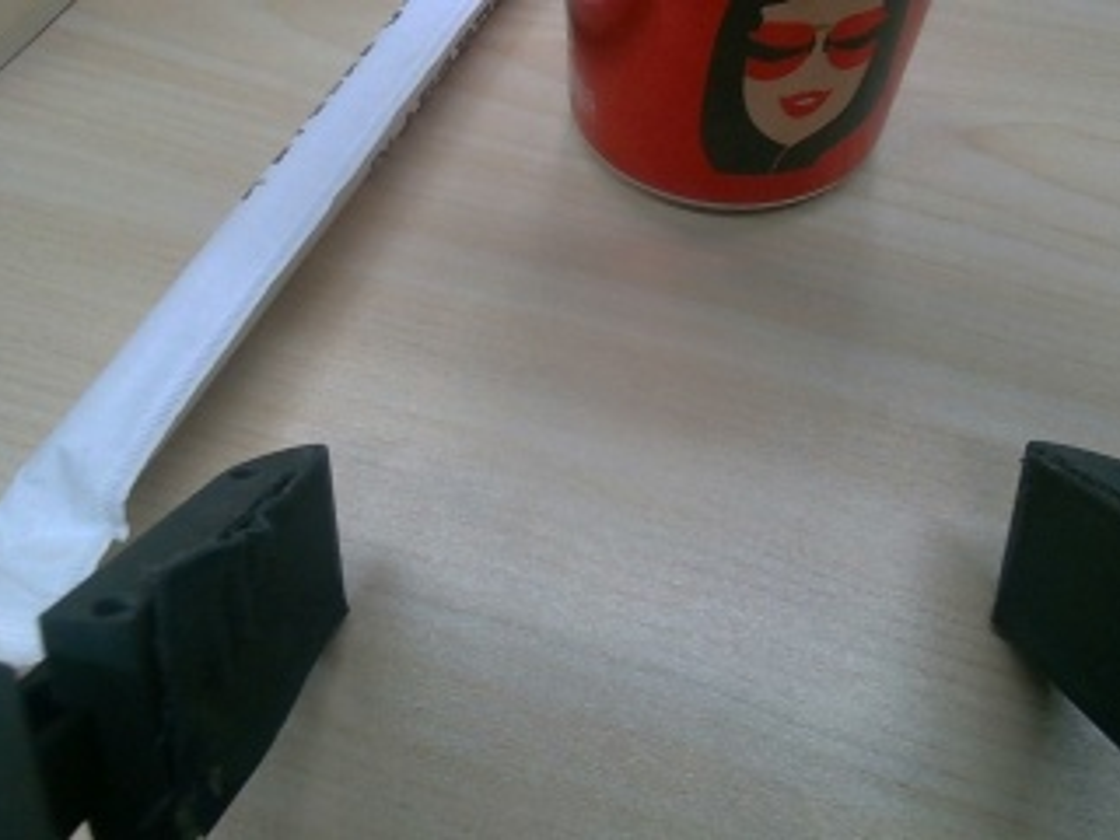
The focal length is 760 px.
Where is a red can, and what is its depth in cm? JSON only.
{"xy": [736, 92], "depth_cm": 11.0}
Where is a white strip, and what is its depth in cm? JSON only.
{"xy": [54, 523], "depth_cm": 9.3}
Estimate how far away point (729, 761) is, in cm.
9.3
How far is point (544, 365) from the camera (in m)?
0.12
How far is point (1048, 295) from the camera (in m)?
0.12
